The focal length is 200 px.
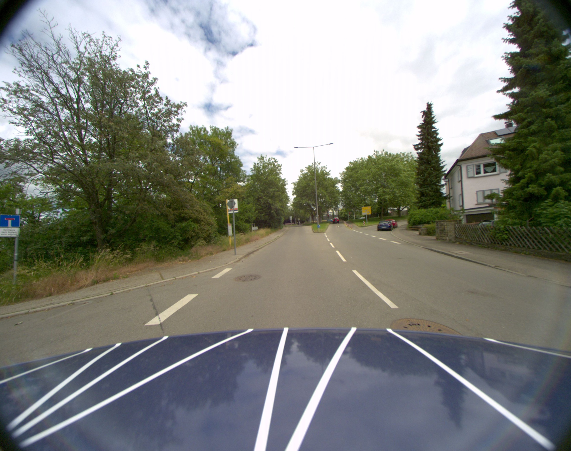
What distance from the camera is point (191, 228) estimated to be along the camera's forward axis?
10650 millimetres

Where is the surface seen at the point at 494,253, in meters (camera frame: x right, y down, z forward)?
(8.85, 1.08, 8.54)

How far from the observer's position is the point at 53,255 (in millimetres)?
7734

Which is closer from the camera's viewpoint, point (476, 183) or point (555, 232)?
point (555, 232)

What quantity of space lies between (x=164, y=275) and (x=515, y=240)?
542 inches

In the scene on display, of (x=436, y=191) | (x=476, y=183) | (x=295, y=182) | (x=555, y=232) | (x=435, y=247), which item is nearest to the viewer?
(x=555, y=232)

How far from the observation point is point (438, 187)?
26.0 meters

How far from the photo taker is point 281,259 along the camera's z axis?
9.71 metres

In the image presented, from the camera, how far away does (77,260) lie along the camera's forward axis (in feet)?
26.3

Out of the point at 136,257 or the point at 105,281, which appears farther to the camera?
the point at 136,257

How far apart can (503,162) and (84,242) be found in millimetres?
18086

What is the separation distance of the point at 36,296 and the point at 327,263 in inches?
380

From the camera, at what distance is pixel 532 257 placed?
23.6ft

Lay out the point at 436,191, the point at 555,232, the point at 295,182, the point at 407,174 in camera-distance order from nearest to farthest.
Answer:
the point at 555,232 → the point at 436,191 → the point at 407,174 → the point at 295,182

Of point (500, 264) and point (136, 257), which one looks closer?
point (500, 264)

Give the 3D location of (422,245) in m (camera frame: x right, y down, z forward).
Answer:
(8.34, 1.12, 12.32)

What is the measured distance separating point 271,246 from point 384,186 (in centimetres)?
4777

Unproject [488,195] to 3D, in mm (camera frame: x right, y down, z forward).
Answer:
(18856, -3031, 18715)

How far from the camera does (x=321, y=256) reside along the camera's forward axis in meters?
9.81

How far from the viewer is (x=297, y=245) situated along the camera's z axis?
598 inches

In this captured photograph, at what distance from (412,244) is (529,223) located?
5458 millimetres

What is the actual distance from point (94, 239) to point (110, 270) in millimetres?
2435

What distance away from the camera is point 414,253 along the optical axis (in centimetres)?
1021
